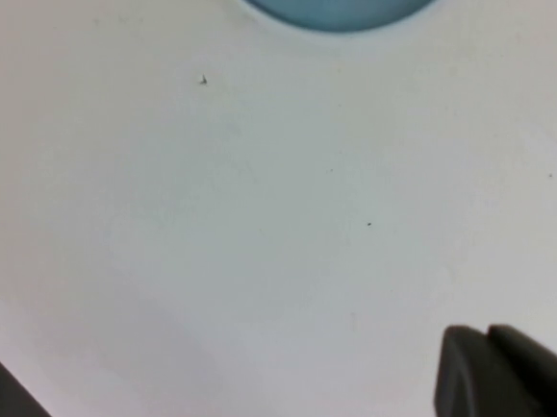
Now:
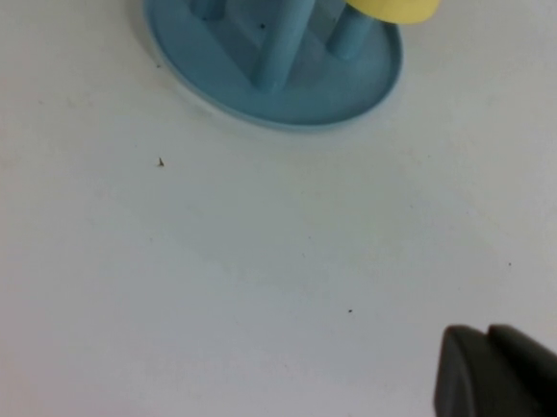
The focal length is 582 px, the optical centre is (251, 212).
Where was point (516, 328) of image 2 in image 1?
[542, 242]
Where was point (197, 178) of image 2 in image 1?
[238, 94]
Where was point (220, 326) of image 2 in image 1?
[251, 236]
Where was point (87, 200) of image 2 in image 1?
[138, 121]
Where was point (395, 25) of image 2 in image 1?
out of view
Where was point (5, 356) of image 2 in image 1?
[79, 257]
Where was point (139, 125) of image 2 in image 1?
[184, 39]
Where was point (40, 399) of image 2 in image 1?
[107, 290]
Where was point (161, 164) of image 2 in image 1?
[204, 82]
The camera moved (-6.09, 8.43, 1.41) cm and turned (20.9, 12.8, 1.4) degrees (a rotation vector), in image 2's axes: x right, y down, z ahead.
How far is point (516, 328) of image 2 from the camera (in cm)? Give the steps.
Match in image 1: (542, 242)
Lens distortion: small
Corrected for the turn = (542, 242) rotated by (-20.9, -12.8, -1.4) degrees = (413, 452)
Disparity in y = 452 - 328 = 124 px
Pixels from centre = 452 - 212 = 240 px
Depth = (focal length * move down - pixels from centre * move ahead) / disparity = (582 * 8.43 - 240 * 1.41) / 124 = (4906.26 - 338.4) / 124 = 4567.86 / 124 = 36.8 cm
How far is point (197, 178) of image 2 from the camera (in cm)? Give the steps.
Match in image 1: (238, 94)
Lens distortion: small
Corrected for the turn = (238, 94) rotated by (-20.9, -12.8, -1.4) degrees = (104, 311)
Disparity in y = 311 - 178 = 133 px
Pixels from centre = 311 - 212 = 99 px
Depth = (focal length * move down - pixels from centre * move ahead) / disparity = (582 * 8.43 - 99 * 1.41) / 133 = (4906.26 - 139.59) / 133 = 4766.67 / 133 = 35.8 cm
